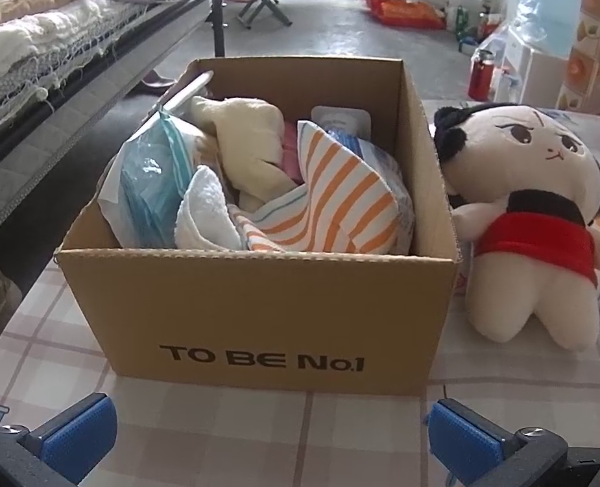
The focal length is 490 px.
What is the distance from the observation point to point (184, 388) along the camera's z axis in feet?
0.973

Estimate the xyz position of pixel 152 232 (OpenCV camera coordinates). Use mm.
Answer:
(-105, -9, 340)

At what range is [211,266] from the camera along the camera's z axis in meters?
0.235

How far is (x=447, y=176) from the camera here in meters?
0.364

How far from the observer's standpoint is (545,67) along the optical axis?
1.087 metres

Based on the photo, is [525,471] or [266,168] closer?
[525,471]

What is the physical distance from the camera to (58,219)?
42.31 inches

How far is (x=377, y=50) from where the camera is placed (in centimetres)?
200.3

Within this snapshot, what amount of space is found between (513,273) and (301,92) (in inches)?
11.07

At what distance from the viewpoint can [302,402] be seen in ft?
0.943

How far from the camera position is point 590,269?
0.295 m

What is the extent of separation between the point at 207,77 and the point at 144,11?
1.798 ft

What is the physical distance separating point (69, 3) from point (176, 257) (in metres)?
0.690

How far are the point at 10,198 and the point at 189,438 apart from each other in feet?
2.013

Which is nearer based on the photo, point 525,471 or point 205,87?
point 525,471

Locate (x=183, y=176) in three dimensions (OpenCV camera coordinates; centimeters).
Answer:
(-8.4, -5.0, 34.9)

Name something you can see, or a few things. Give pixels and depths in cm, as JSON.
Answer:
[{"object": "cream plush", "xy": [248, 145], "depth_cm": 39.4}, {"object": "red dress", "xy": [527, 223], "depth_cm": 30.5}, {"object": "cardboard box", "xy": [271, 327], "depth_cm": 25.9}, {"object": "blue plastic pack", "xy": [148, 184], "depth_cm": 32.9}, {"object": "white towel", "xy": [206, 210], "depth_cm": 31.3}, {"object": "striped orange cloth", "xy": [338, 203], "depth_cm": 32.6}]
